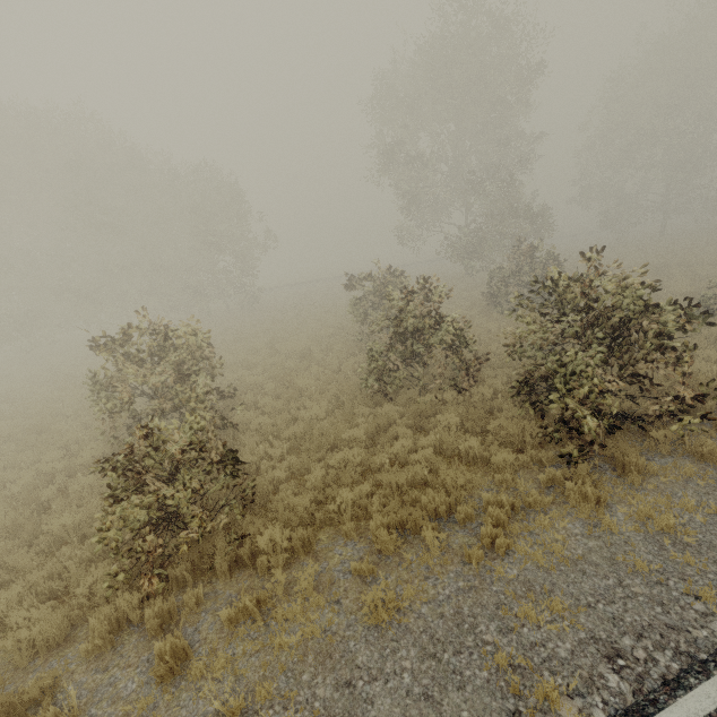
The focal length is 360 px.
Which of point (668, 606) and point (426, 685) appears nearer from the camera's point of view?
point (426, 685)

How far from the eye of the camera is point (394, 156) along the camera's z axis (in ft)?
77.9

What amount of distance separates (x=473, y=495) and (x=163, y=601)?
528 centimetres

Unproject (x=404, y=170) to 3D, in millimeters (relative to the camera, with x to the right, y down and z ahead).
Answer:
(3436, -14159, 27188)

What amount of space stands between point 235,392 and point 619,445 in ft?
33.0

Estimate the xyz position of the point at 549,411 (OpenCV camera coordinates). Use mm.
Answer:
(4473, 1236, 8519)

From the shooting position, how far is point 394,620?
15.2 ft

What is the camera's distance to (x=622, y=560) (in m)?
4.90

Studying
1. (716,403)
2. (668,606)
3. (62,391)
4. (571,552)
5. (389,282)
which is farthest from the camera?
(62,391)

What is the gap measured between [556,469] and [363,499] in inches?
145

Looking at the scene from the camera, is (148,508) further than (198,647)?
Yes

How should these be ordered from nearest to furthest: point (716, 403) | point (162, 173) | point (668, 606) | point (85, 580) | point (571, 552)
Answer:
point (668, 606) < point (571, 552) < point (85, 580) < point (716, 403) < point (162, 173)

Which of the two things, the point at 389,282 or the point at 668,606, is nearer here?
the point at 668,606

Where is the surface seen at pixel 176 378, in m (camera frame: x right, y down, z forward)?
(-4.27, 0.47, 8.49)

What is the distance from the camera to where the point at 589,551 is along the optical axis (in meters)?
5.13

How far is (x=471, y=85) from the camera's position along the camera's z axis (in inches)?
901

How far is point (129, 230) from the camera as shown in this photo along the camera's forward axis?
86.8 feet

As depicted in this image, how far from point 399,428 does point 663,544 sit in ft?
16.0

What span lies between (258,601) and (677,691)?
4716mm

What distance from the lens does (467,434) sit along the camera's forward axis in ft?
26.8

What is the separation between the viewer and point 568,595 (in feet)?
15.1
